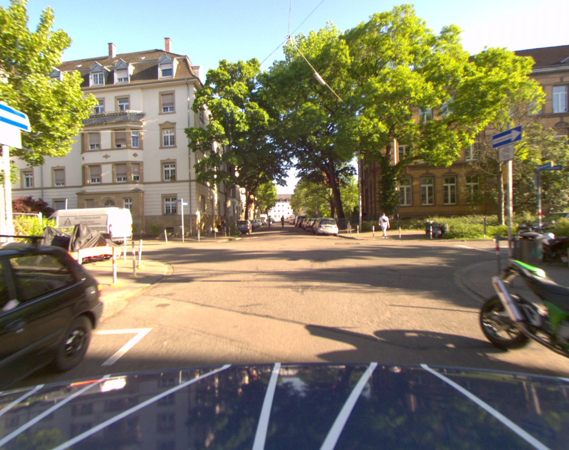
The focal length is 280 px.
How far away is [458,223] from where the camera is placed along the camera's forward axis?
17881 mm

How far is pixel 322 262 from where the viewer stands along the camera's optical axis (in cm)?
993

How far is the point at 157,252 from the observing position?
14.8m

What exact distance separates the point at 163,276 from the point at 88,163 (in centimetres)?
2395

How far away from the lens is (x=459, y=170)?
29.8m

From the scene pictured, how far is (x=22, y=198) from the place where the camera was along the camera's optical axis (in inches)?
1020

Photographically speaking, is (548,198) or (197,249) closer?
(197,249)

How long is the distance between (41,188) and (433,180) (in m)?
40.2

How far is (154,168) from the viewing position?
85.3 feet

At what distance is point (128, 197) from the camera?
2571 centimetres

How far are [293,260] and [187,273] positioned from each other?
3.75 metres

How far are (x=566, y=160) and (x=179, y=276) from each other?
3050 cm

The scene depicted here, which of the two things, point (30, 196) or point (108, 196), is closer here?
point (108, 196)

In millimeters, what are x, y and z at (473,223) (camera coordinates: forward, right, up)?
(19696, 12842, 115)

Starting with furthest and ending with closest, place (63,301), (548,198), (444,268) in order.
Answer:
(548,198) → (444,268) → (63,301)

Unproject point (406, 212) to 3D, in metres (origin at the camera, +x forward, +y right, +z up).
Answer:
(30.67, 12.98, 1.30)

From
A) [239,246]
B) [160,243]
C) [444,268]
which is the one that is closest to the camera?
[444,268]

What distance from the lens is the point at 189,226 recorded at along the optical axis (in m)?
25.6

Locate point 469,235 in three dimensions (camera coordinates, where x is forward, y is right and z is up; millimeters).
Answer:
(16693, 10669, -619)

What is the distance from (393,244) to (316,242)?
445 centimetres

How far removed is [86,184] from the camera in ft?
86.1

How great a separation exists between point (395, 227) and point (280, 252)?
50.9 feet

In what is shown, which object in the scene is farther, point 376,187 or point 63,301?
point 376,187
